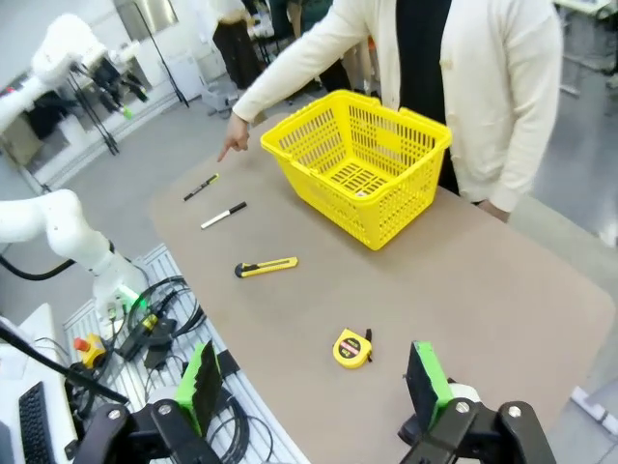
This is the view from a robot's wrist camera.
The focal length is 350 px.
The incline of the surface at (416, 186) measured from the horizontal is 80 deg.
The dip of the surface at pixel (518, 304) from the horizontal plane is 0 deg.
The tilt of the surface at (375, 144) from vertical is 7 deg.
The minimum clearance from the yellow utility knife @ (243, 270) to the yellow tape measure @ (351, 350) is 19.9cm.
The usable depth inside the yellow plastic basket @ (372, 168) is 18.2cm.
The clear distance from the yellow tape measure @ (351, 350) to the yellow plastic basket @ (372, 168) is 15.1cm.
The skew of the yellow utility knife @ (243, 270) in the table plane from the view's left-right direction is 2 deg.
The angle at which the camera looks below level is 46 deg.
